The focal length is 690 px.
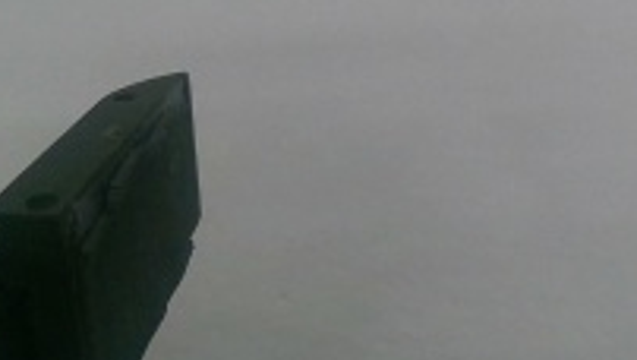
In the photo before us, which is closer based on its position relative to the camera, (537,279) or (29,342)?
(29,342)

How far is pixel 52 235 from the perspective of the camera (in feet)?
0.218

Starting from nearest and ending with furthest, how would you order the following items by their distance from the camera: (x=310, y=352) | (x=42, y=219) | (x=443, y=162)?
(x=42, y=219) → (x=310, y=352) → (x=443, y=162)

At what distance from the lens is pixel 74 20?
176 mm

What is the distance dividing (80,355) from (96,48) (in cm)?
11.7

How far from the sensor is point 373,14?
18.0cm

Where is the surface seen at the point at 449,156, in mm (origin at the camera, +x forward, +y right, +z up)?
(158, 31, 6)

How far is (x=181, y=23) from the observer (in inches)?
6.95

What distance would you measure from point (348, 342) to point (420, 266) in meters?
0.022

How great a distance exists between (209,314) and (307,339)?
2.0cm

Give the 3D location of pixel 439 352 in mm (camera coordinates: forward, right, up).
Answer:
(136, 24, -33)

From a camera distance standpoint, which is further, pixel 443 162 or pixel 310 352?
pixel 443 162

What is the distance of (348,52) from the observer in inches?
6.81

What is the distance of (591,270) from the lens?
0.144m

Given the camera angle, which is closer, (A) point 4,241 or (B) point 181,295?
(A) point 4,241

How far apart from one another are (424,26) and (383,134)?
0.037 m

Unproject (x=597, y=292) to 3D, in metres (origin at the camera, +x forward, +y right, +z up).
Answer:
(0.142, 0.058, -0.023)

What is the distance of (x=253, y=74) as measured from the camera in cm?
16.9

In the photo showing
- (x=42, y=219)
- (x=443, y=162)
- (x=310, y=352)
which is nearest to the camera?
(x=42, y=219)

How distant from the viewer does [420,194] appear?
153mm

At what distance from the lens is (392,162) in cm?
15.7

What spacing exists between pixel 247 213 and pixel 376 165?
0.031 meters
